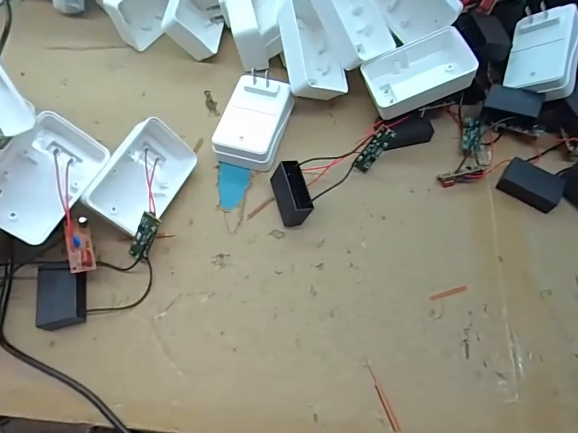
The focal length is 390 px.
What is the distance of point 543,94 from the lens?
14.17 inches

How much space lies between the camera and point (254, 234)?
1.114 ft

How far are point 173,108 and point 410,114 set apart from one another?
0.770ft

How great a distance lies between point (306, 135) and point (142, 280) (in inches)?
7.95

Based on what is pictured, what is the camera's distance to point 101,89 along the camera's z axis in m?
0.41

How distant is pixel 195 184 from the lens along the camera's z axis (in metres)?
0.36

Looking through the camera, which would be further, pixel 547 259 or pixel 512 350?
pixel 547 259

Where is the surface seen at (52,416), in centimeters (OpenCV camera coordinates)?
(-16.6, 14.0, 28.1)

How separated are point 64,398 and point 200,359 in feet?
0.32

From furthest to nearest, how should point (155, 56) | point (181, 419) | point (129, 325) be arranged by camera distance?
point (155, 56), point (129, 325), point (181, 419)

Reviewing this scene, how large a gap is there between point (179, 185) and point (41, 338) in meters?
0.16

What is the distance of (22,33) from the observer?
0.45 metres

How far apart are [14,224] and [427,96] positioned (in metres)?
0.35

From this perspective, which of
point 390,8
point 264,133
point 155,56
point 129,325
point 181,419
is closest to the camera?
point 181,419

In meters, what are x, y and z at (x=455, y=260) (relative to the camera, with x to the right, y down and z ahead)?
(0.140, 0.037, 0.330)

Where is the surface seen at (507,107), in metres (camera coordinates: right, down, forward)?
(0.204, -0.101, 0.362)

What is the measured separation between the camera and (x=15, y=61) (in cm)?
42.7

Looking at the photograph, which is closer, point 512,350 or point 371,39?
point 512,350

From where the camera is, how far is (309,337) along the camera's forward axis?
300 mm

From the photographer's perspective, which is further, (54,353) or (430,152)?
(430,152)

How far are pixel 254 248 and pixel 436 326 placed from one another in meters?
0.16

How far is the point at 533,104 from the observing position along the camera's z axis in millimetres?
360

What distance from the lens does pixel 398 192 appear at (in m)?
0.35
